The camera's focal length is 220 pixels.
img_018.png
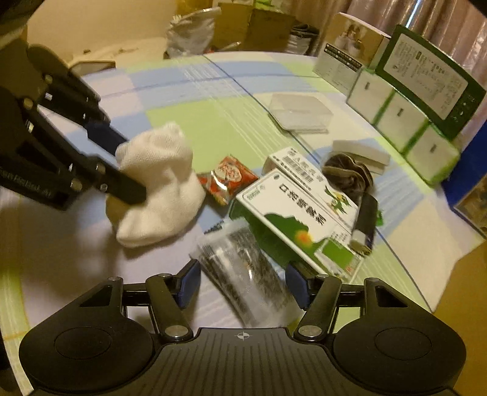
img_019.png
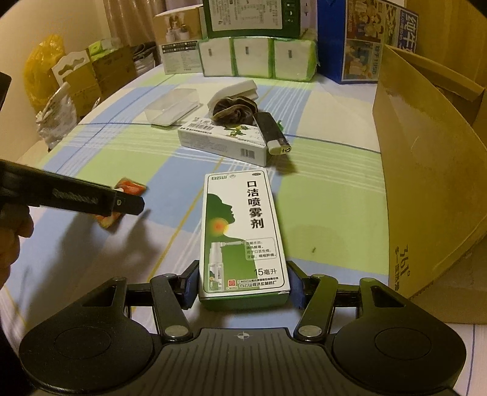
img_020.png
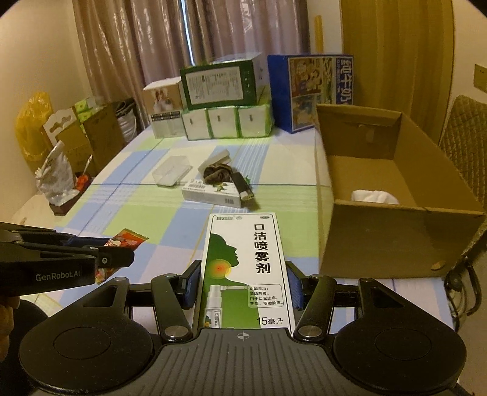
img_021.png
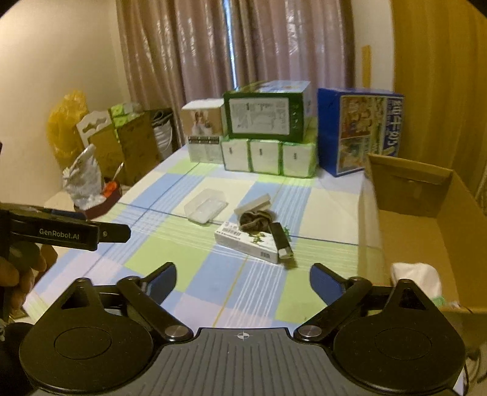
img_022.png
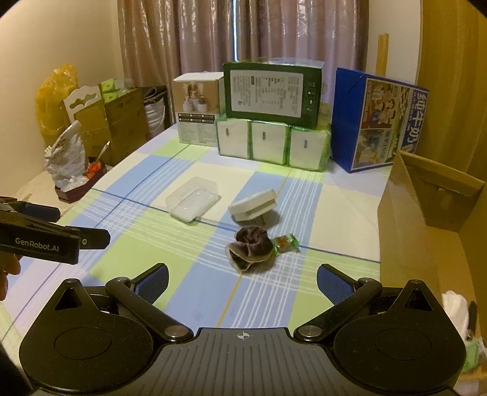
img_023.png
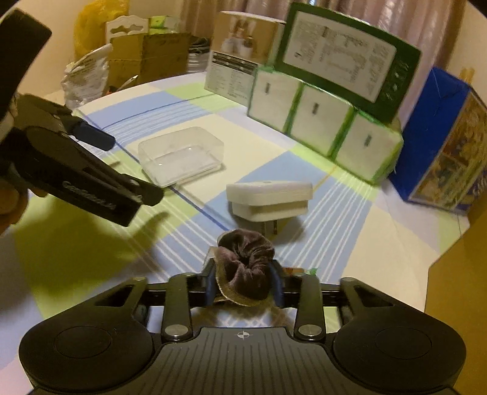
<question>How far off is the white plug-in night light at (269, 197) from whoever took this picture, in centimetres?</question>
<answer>16.9 centimetres</answer>
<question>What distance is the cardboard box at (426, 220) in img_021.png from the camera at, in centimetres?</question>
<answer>39.5 centimetres</answer>
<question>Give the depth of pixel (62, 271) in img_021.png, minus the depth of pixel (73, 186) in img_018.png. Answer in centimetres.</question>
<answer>29.0 centimetres</answer>
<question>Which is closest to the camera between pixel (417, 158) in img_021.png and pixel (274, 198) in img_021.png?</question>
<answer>pixel (274, 198) in img_021.png</answer>
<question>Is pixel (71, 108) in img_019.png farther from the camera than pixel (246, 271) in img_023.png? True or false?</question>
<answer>true</answer>
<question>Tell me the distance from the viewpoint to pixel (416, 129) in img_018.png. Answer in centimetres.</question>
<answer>30.5 centimetres</answer>
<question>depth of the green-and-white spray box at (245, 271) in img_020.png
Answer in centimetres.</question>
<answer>12.4 centimetres</answer>
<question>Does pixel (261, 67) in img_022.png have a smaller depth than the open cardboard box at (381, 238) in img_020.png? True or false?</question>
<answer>false</answer>
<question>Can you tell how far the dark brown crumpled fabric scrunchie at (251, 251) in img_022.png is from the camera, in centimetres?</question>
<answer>28.7 centimetres</answer>
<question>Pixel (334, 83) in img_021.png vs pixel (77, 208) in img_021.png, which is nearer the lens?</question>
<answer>pixel (77, 208) in img_021.png</answer>
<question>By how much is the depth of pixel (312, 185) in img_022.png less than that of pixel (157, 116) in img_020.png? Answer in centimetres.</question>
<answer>22.8 centimetres</answer>
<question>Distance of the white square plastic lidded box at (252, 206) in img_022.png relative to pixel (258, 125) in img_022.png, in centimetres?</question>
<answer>22.3 centimetres</answer>
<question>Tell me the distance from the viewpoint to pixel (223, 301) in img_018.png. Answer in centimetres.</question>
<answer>15.8 centimetres</answer>
